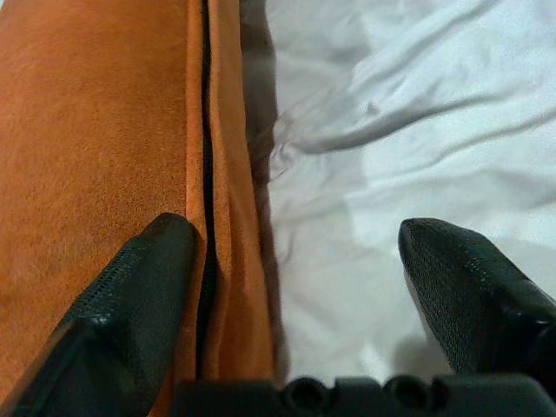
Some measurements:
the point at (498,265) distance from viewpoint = 70 millimeters.
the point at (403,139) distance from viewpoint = 145 millimeters.
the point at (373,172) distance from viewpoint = 147 millimeters.
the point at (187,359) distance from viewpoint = 87 millimeters.
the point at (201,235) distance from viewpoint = 103 millimeters.
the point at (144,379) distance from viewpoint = 67 millimeters.
